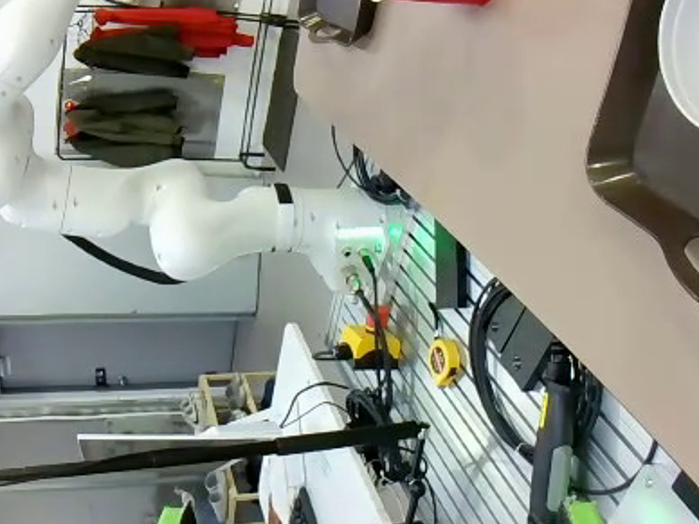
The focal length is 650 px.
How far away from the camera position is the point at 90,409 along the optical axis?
12.767 ft

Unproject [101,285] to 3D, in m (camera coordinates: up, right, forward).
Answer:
(-0.127, -1.628, 4.095)

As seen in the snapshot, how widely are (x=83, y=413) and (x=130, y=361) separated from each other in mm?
784

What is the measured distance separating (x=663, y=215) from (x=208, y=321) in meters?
4.351

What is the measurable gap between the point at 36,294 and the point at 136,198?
3.480m

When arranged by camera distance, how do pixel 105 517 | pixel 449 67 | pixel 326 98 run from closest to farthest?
pixel 449 67
pixel 326 98
pixel 105 517

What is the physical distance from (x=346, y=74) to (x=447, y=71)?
0.298 meters

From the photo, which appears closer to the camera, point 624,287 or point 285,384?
point 624,287

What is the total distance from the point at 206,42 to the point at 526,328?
11.484 feet

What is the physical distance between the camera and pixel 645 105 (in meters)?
0.408

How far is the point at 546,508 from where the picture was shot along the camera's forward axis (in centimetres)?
63.6

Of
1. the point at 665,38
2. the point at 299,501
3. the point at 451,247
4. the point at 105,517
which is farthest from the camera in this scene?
the point at 105,517

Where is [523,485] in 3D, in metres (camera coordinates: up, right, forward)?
(-0.271, 0.214, 0.748)

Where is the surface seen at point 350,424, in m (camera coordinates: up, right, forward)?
(-0.281, 0.001, 1.112)

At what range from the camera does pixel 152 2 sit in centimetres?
352.4

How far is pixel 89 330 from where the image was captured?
430.0 cm

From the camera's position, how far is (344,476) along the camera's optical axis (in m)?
1.098

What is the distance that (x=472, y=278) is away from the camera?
2.906 ft

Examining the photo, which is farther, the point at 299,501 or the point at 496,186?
the point at 299,501

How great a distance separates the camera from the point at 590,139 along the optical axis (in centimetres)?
42.5

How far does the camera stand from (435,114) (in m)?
0.692

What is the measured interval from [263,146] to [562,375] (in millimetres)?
3793
